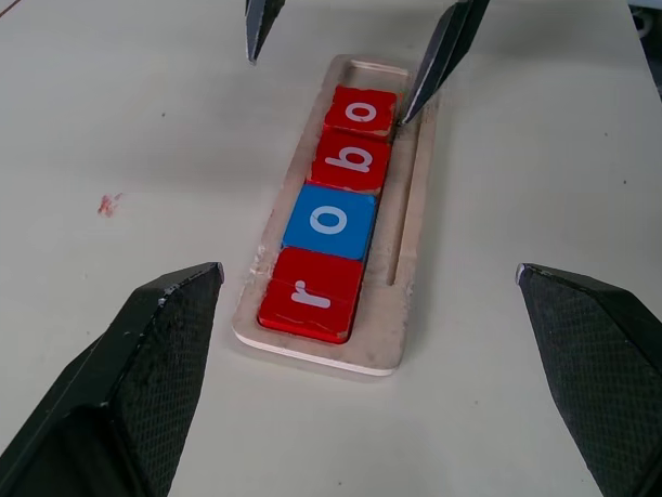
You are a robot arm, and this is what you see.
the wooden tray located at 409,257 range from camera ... 16.4 cm.
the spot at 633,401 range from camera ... 6.4 cm.
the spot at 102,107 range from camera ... 20.0 cm.
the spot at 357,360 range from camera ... 14.1 cm.
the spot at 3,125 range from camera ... 19.0 cm.
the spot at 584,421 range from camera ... 7.7 cm.
